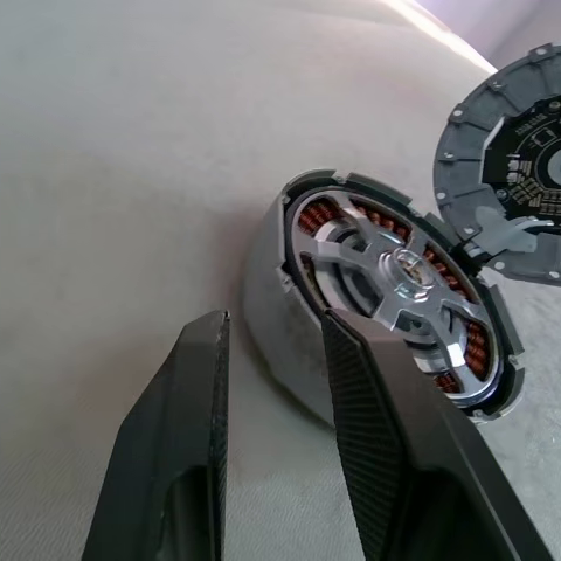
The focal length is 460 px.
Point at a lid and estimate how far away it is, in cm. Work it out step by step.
Position in the image: (518, 154)
Edges: (516, 62), (516, 278)
Size in pixels = 278 - 62 = 216 px
Actual size ≈ 7.4 cm
Depth = focal length · actual size / size in pixels = 460 · 7.4 / 216 = 15.8 cm
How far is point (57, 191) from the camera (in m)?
0.15
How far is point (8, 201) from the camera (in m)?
0.14
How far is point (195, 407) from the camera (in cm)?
6.6
